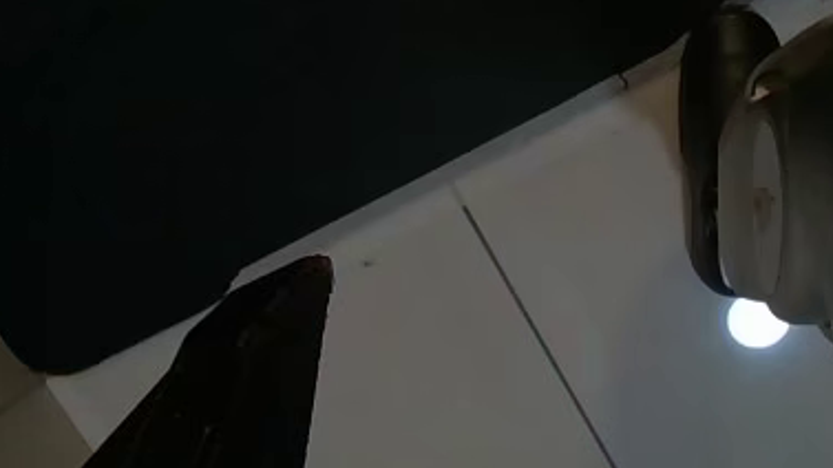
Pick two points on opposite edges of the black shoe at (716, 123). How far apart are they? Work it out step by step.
Physical size ~ 17.0 cm
Edge pixels: (690, 256), (739, 7)
Size in the image = sqrt((739 - 690)**2 + (256 - 7)**2) = 254 px
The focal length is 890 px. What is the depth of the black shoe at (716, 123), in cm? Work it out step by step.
Depth = focal length * physical size / size in the image = 890 * 17.0 / 254 = 59.6 cm
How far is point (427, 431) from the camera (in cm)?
64.5
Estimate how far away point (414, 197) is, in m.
0.60
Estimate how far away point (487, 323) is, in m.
0.63
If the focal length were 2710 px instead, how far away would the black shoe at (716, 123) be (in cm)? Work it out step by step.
Depth = focal length * physical size / size in the image = 2710 * 17.0 / 254 = 181.4 cm
